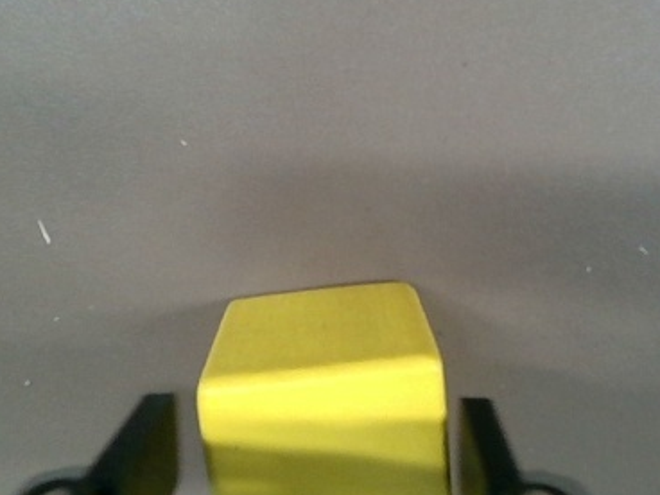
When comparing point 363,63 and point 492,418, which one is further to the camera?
point 363,63

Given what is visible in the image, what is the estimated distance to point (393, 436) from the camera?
0.466ft

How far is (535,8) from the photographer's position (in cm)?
16.3

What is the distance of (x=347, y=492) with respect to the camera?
145 mm

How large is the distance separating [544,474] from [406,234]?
0.080 m

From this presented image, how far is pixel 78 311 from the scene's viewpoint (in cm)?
18.8

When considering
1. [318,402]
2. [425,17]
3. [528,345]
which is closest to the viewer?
[318,402]

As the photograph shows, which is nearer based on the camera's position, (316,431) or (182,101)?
(316,431)

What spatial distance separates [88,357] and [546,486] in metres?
0.125

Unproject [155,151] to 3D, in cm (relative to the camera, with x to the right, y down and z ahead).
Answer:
(-4.4, -2.4, 17.5)

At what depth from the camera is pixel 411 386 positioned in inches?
5.51

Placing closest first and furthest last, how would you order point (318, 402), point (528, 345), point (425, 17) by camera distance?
1. point (318, 402)
2. point (425, 17)
3. point (528, 345)

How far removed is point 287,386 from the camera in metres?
0.141

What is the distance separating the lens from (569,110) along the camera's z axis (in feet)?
0.556

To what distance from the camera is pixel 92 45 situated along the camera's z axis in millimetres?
168

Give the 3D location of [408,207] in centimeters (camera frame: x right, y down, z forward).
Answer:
(2.0, -1.1, 17.8)

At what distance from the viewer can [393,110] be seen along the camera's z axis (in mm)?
171

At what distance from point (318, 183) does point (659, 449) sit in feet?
0.400

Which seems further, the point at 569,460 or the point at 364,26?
the point at 569,460

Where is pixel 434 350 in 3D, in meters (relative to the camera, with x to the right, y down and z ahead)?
(0.022, 0.021, 0.145)

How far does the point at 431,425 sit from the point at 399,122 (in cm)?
7.3

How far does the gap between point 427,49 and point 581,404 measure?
0.106 metres

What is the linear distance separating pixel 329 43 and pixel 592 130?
0.230ft
